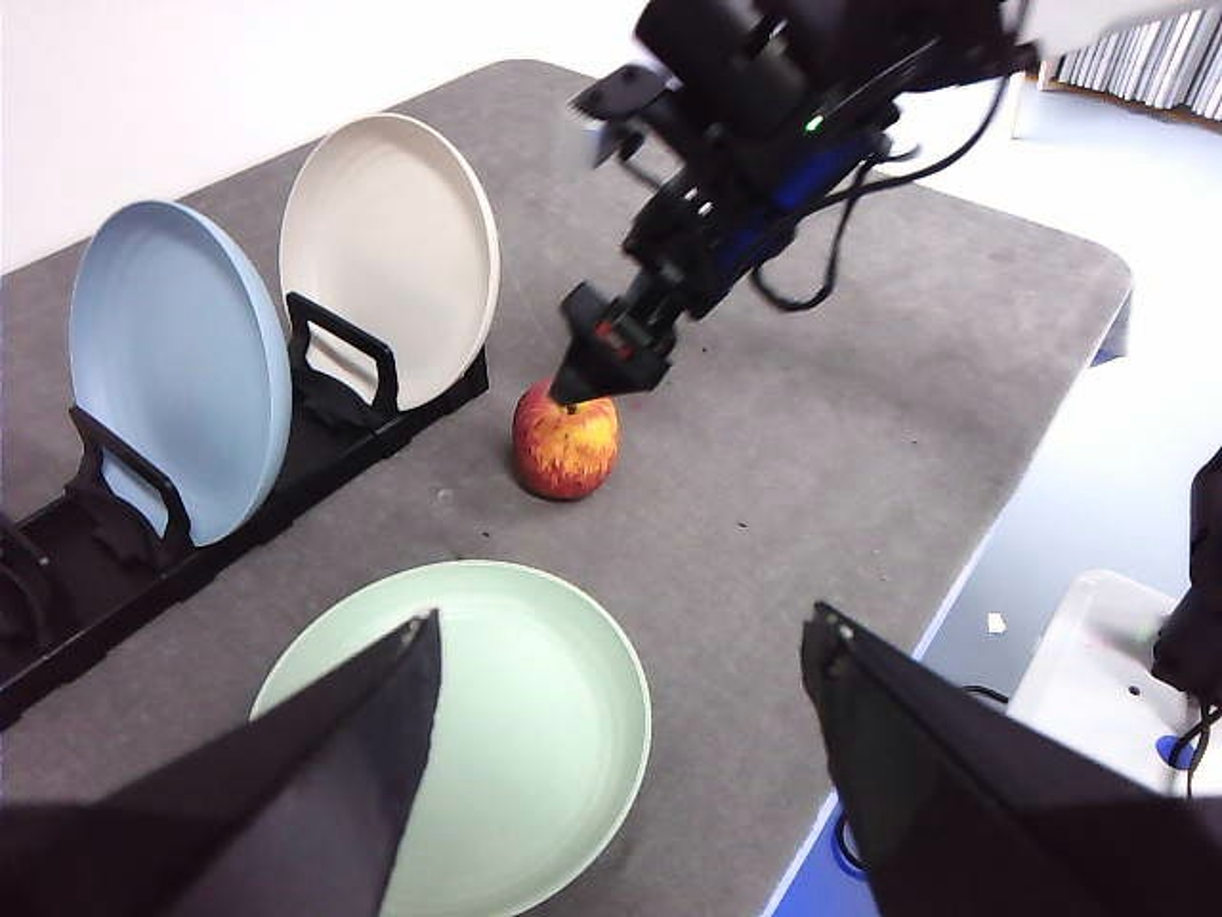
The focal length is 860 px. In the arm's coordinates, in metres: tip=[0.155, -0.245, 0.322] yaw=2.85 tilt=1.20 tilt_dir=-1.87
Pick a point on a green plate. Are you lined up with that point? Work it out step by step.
Green plate: at (476, 747)
Going straight down, the gripper lands: below the picture
Error right in the picture ≈ -0.069 m
Error up in the picture ≈ 0.151 m
Picture right, in the arm's axes = (cos(yaw), sin(yaw)) = (cos(2.85), sin(2.85)) = (-0.958, 0.287)
Picture up, in the arm's axes = (-sin(yaw), cos(yaw)) = (-0.287, -0.958)
Move = error right * picture right + error up * picture up = -0.069 * (-0.958, 0.287) + 0.151 * (-0.287, -0.958) = (0.023, -0.164) m
Target = tip + move = (0.155, -0.245) + (0.023, -0.164) = (0.178, -0.409) m
Length of the move = sqrt(0.023^2 + (-0.164)^2) = 0.166 m
Lined up (within 0.02 m)? 0.166 >= 0.02, so no
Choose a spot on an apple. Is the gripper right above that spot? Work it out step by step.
Apple: at (566, 440)
Going straight down, the gripper lands: below the picture
Error right in the picture ≈ -0.031 m
Error up in the picture ≈ 0.325 m
Picture right, in the arm's axes = (cos(yaw), sin(yaw)) = (cos(2.85), sin(2.85)) = (-0.958, 0.287)
Picture up, in the arm's axes = (-sin(yaw), cos(yaw)) = (-0.287, -0.958)
Move = error right * picture right + error up * picture up = -0.031 * (-0.958, 0.287) + 0.325 * (-0.287, -0.958) = (-0.064, -0.320) m
Target = tip + move = (0.155, -0.245) + (-0.064, -0.320) = (0.091, -0.565) m
Length of the move = sqrt((-0.064)^2 + (-0.320)^2) = 0.326 m
Lined up (within 0.02 m)? 0.326 >= 0.02, so no
